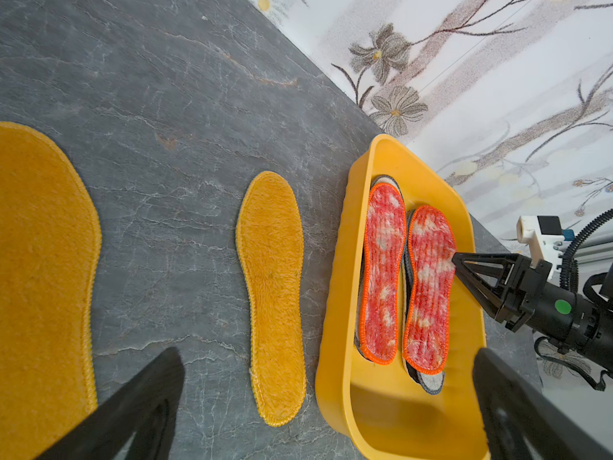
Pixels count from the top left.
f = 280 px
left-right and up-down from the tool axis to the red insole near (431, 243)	right 15.5 cm, down 15.9 cm
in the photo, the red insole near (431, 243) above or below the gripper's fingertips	above
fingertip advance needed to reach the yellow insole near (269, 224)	20.6 cm
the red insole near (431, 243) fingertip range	37.3 cm
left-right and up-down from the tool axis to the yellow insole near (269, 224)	left 6.8 cm, down 7.1 cm
